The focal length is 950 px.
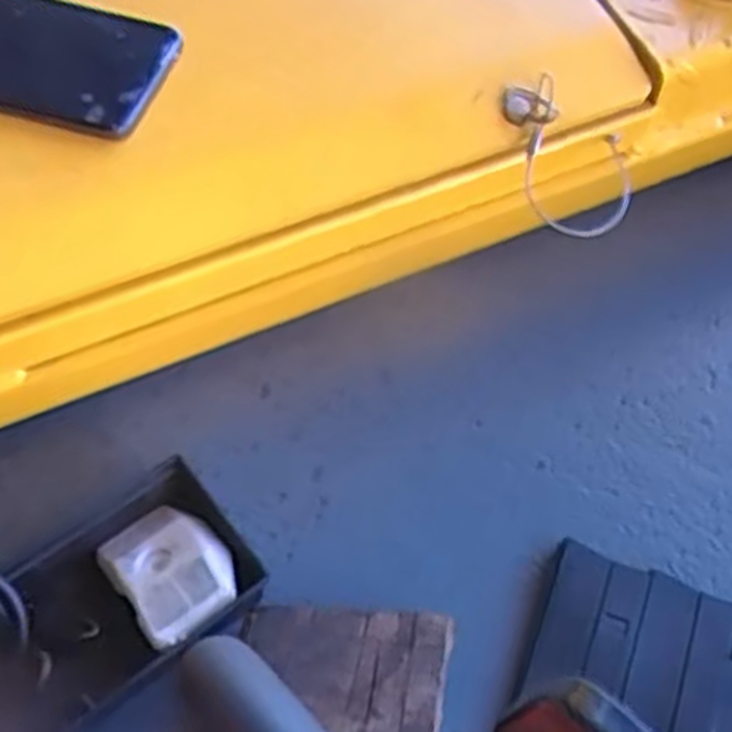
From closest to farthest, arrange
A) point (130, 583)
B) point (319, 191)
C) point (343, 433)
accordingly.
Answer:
1. point (319, 191)
2. point (130, 583)
3. point (343, 433)

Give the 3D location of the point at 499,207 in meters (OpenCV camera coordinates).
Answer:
(0.074, -0.088, 0.522)

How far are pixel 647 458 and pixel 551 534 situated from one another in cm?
8.3

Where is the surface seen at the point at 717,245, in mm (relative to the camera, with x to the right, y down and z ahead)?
(255, -87, 669)

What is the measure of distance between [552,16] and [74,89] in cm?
25.5

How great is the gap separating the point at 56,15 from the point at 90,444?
9.81 inches

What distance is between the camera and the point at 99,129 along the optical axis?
475 millimetres

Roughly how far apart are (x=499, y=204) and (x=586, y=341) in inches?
6.13

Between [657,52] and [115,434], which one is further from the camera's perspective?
[115,434]

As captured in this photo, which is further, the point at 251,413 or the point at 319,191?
the point at 251,413

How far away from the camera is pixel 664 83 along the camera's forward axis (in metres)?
0.50

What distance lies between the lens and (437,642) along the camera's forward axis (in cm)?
50.1

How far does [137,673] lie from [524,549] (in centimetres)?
22.4

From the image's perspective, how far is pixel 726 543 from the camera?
0.56 metres

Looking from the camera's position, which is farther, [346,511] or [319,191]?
[346,511]

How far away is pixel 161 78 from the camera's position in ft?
1.65

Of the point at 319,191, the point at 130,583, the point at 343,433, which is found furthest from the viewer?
the point at 343,433

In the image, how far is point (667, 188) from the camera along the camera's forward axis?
2.264 feet

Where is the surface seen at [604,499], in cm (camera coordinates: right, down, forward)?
(14.6, 8.2, 57.7)

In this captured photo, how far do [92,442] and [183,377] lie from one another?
6.8 cm

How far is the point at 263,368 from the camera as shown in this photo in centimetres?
63.1

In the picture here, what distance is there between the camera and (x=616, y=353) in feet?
2.05

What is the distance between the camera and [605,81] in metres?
0.49
